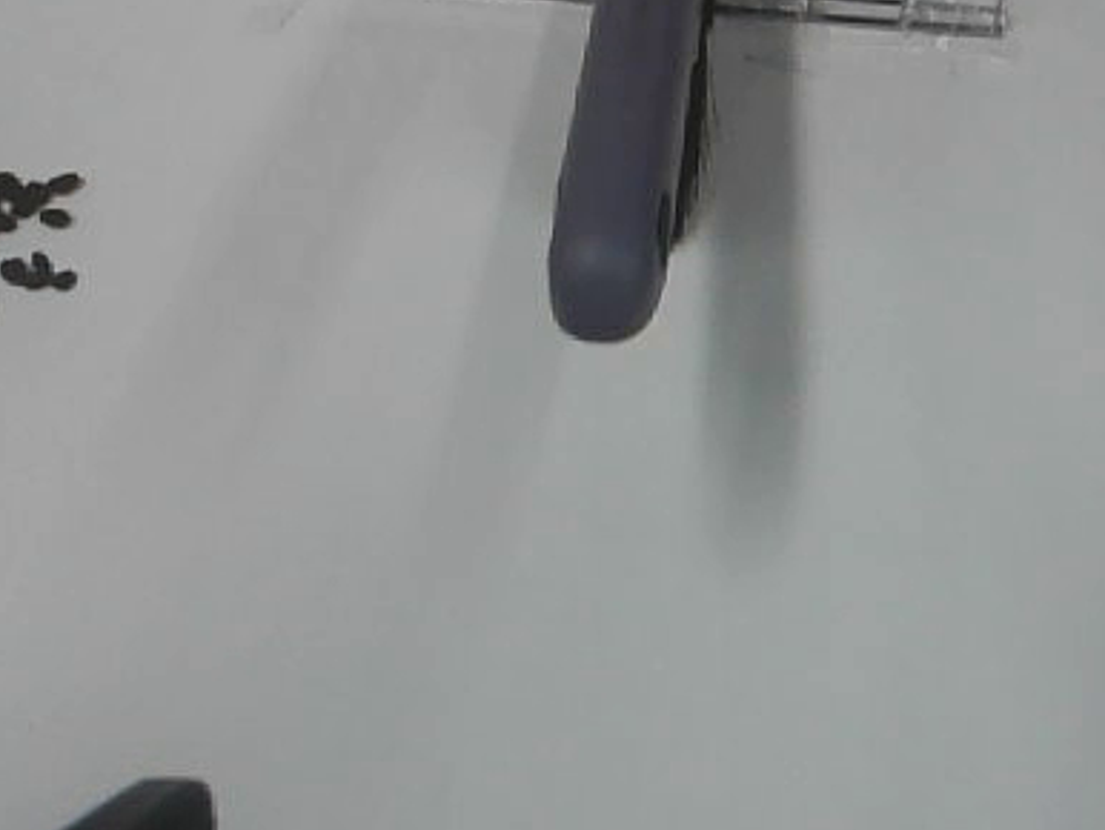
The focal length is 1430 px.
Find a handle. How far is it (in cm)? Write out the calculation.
Pixel: (616, 190)
Edge pixels: (576, 92), (689, 110)
Apparent size = sqrt((689 - 576)^2 + (110 - 92)^2) = 114 px
Real size ≈ 2.9 cm
Depth = focal length * real size / apparent size = 1430 * 2.9 / 114 = 36.4 cm
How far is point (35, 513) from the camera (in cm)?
44.3
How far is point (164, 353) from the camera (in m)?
0.47
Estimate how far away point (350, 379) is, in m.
0.47
